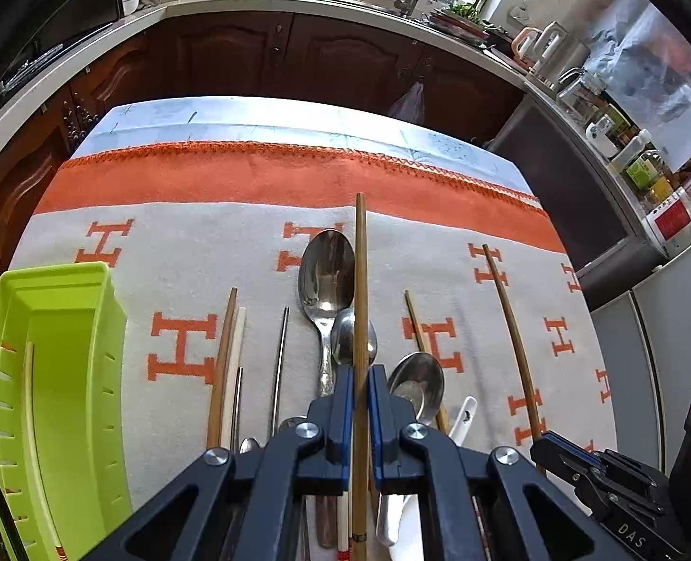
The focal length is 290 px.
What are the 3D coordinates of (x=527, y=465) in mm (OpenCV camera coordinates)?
(49, 49, 55)

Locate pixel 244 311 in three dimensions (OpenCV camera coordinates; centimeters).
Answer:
(-6.5, 1.9, 17.9)

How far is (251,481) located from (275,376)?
0.10 metres

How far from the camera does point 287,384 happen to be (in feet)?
0.54

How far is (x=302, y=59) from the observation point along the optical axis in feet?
2.04

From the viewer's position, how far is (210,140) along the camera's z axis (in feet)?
0.84

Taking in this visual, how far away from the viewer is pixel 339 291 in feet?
0.62

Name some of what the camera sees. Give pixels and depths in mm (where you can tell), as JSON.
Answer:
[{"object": "lime-green tray", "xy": [62, 359]}, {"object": "large metal spoon", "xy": [326, 279], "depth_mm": 188}, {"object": "light wooden chopstick", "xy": [361, 274]}, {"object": "white ceramic spoon", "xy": [463, 419], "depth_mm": 172}, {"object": "round metal spoon", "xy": [418, 378], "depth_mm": 180}]

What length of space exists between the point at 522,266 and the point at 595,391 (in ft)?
0.59

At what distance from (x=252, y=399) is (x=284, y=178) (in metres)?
0.19

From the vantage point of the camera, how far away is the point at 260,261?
0.663 feet

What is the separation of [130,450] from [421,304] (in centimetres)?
23.0

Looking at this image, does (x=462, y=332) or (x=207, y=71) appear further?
(x=207, y=71)

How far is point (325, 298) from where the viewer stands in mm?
187

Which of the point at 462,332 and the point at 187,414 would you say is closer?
the point at 187,414

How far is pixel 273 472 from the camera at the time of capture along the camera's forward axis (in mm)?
61

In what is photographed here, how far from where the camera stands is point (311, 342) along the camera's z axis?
0.600 ft

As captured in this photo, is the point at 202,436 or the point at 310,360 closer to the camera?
the point at 202,436
